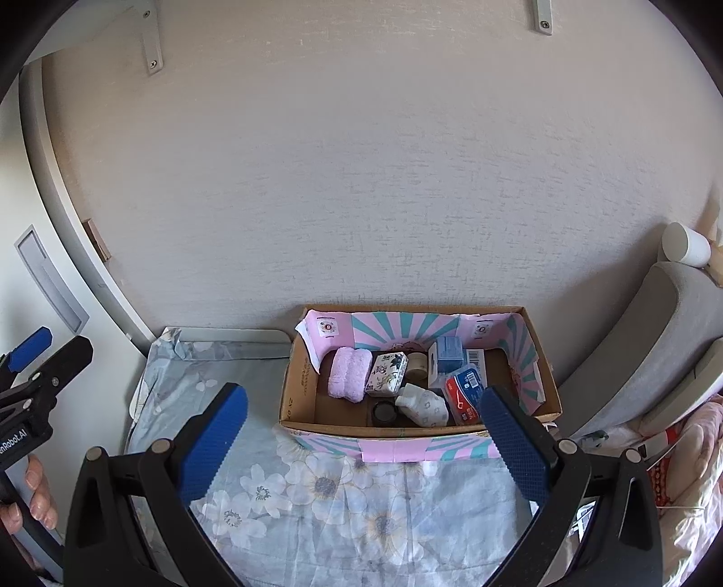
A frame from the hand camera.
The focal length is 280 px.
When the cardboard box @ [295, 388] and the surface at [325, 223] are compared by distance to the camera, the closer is the surface at [325, 223].
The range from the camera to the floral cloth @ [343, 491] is 11.8 inches.
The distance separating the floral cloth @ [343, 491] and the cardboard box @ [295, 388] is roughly 6.0 inches.
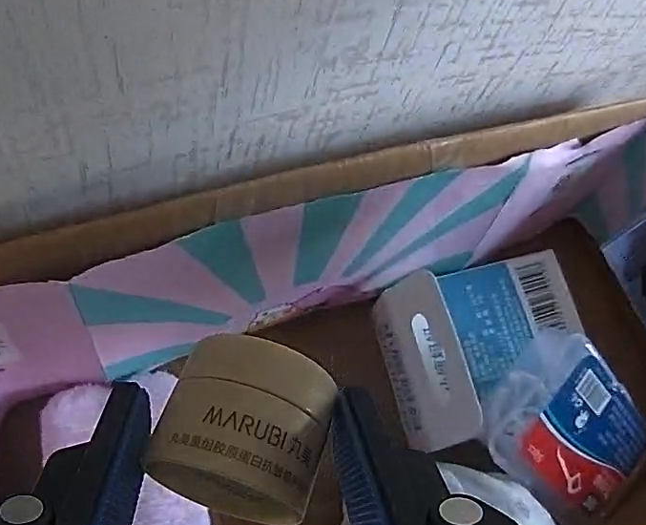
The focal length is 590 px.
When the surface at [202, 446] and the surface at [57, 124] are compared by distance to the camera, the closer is the surface at [202, 446].
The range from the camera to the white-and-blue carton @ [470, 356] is 8.4 inches.
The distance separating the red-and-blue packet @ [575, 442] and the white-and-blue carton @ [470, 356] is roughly 2.2 inches.
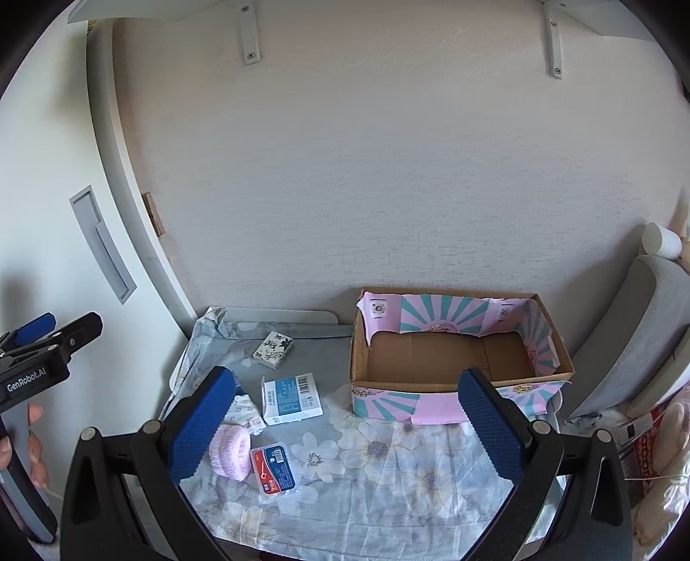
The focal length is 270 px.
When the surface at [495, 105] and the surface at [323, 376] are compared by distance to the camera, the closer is the surface at [495, 105].
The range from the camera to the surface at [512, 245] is 13.5 inches.
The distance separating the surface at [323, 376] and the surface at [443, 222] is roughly 11.7 inches.
